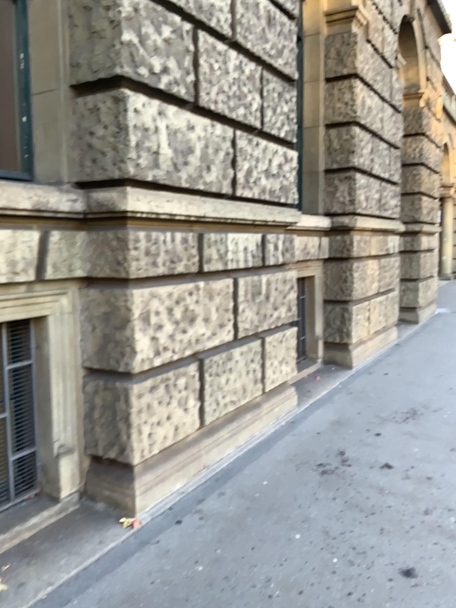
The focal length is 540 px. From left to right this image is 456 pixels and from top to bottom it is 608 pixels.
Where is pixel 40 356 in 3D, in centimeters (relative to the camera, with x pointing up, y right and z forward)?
(-28, -100, 286)

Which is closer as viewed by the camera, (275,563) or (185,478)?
(275,563)

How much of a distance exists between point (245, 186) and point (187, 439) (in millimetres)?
1790

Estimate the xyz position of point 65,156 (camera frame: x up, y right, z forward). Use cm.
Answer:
(80, -89, 290)

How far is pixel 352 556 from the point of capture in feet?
8.52

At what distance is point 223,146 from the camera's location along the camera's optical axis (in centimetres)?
353

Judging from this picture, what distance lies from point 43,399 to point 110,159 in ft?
4.38

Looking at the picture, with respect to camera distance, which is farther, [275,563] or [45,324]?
[45,324]

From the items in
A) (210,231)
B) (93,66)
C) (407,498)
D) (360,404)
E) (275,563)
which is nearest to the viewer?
(275,563)

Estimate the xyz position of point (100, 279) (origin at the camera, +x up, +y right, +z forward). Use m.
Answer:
(0.13, -0.69, 2.89)

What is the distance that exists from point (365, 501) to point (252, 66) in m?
3.02

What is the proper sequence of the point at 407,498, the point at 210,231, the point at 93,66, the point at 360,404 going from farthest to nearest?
1. the point at 360,404
2. the point at 210,231
3. the point at 407,498
4. the point at 93,66

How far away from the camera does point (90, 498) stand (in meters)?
3.00

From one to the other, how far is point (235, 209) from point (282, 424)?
1.80 metres

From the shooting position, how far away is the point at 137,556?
258 centimetres

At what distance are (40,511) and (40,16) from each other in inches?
103

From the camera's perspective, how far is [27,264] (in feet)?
8.61

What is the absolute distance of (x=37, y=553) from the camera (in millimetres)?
2550

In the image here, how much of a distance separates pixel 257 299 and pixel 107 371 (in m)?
1.52

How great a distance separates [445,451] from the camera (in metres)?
3.84

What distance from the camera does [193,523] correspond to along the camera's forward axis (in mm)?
2871

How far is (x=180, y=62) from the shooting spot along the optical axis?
3.09 meters

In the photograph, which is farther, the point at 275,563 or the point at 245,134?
the point at 245,134
